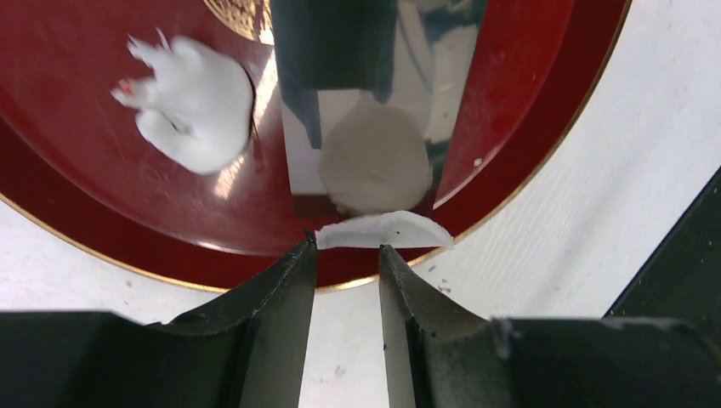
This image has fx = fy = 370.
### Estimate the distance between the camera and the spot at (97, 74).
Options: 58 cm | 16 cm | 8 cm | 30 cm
16 cm

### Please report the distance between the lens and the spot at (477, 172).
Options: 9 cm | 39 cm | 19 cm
19 cm

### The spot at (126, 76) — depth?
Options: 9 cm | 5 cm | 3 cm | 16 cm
16 cm

